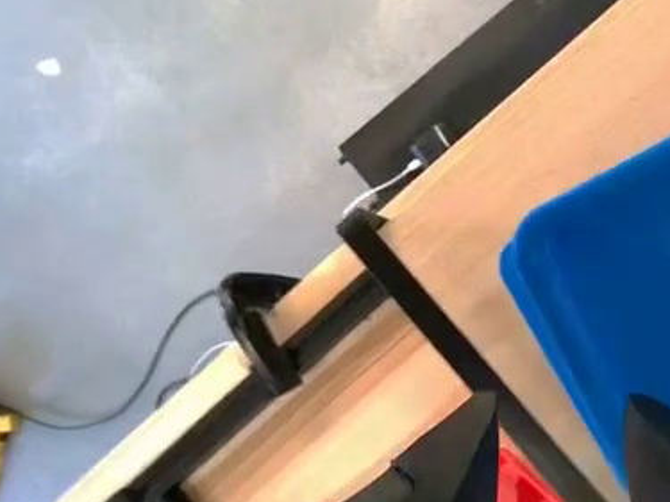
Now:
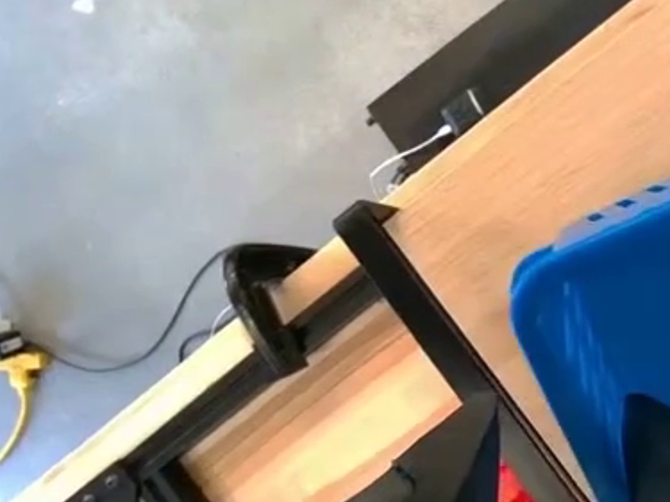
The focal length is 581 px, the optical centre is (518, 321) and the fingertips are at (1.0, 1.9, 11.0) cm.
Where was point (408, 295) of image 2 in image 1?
[406, 287]
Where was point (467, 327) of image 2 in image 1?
[460, 321]
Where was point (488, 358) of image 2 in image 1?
[479, 344]
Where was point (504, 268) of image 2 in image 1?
[489, 263]
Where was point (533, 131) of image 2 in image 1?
[502, 144]
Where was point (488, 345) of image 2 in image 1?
[479, 333]
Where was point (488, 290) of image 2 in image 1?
[475, 284]
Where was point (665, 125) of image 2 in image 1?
[618, 131]
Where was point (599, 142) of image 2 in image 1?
[563, 149]
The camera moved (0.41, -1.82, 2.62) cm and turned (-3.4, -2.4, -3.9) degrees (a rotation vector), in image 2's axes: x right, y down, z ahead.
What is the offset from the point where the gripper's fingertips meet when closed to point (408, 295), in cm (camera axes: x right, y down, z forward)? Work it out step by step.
Match in image 1: (406, 287)
Lens distortion: small
Corrected for the turn = (406, 287) rotated by (3.4, 2.4, 3.9) degrees = (434, 246)
Disparity in y = 246 − 295 = -49 px
Pixels from centre = 246 − 321 = -75 px
Depth = (focal length × move down − pixels from centre × move ahead) ÷ disparity = (581 × (-1.82) − (-75) × 2.62) ÷ (-49) = (-1057.42 − (-196.5)) ÷ (-49) = -860.92 ÷ (-49) = 17.6 cm
Right of the camera = (x − centre x) × depth ÷ focal length = (408 − 518) × 17.6 ÷ 581 = -3.3 cm
Down from the camera = (y − centre y) × depth ÷ focal length = (295 − 321) × 17.6 ÷ 581 = -0.8 cm
Offset = (right, down, depth) − fingertips = (-3.3, -0.8, 17.6) − (1.0, 1.9, 11.0) = (-4.3, -2.7, 6.6) cm
Between the fingers? no
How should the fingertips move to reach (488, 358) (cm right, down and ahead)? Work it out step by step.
Match in image 1: (479, 344)
Lens distortion: small
Corrected for the turn = (479, 344) rotated by (3.4, 2.4, 3.9) degrees = (503, 308)
Disparity in y = 308 − 358 = -50 px
Pixels from centre = 308 − 321 = -13 px
Depth = (focal length × move down − pixels from centre × move ahead) ÷ disparity = (581 × (-1.82) − (-13) × 2.62) ÷ (-50) = (-1057.42 − (-34.06)) ÷ (-50) = -1023.36 ÷ (-50) = 20.5 cm
Right of the camera = (x − centre x) × depth ÷ focal length = (488 − 518) × 20.5 ÷ 581 = -1.1 cm
Down from the camera = (y − centre y) × depth ÷ focal length = (358 − 321) × 20.5 ÷ 581 = 1.3 cm
Offset = (right, down, depth) − fingertips = (-1.1, 1.3, 20.5) − (1.0, 1.9, 11.0) = (-2.1, -0.6, 9.5) cm
Between the fingers? no
